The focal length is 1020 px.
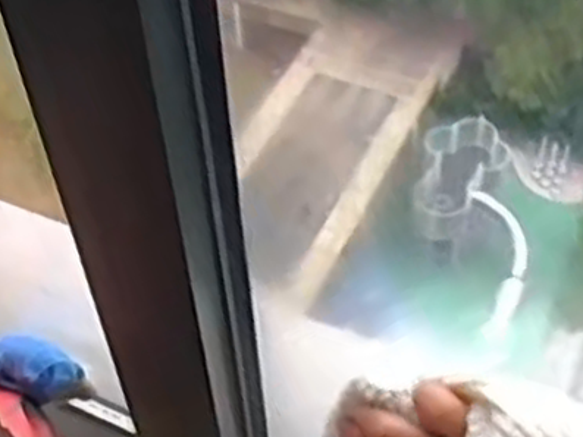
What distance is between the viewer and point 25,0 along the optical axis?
15.51 inches

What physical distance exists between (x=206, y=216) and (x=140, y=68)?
0.369 feet

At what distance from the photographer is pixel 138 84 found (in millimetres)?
394

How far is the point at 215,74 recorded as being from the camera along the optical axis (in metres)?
0.434

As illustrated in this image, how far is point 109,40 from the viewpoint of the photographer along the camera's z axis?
383 millimetres

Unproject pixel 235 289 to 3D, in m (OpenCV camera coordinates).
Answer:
(-0.030, 0.038, 0.552)

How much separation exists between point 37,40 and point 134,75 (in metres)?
0.050

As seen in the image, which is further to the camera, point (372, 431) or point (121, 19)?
point (372, 431)

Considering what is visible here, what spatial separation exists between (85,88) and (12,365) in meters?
0.321

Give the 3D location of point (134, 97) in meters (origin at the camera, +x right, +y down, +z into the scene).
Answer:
(-0.062, -0.048, 0.402)

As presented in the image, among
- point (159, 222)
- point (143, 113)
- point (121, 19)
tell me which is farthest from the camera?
point (159, 222)

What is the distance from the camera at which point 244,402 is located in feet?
2.086

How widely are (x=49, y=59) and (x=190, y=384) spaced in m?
0.234

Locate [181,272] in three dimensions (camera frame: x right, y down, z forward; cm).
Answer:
(-5.3, 2.6, 48.8)

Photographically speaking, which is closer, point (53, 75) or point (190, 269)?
point (53, 75)

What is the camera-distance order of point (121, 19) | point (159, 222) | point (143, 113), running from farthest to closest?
point (159, 222) > point (143, 113) > point (121, 19)

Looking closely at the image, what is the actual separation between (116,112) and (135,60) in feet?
0.128

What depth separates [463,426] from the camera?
46.1 cm

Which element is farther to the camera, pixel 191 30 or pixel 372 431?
pixel 372 431

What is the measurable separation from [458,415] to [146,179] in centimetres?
17.5

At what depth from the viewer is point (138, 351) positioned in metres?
0.590

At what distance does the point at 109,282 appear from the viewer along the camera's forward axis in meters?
0.540

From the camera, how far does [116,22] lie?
37.2cm
